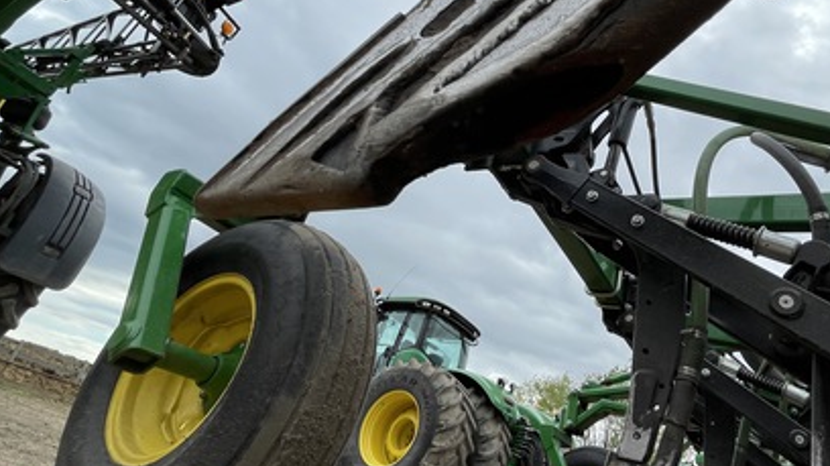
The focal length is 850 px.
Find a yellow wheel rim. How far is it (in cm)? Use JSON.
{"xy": [169, 393], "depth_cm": 167.1}
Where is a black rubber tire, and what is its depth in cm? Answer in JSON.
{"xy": [241, 424], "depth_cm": 136.8}
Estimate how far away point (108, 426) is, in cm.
158.7
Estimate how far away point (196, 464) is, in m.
1.362
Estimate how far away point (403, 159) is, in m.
0.786
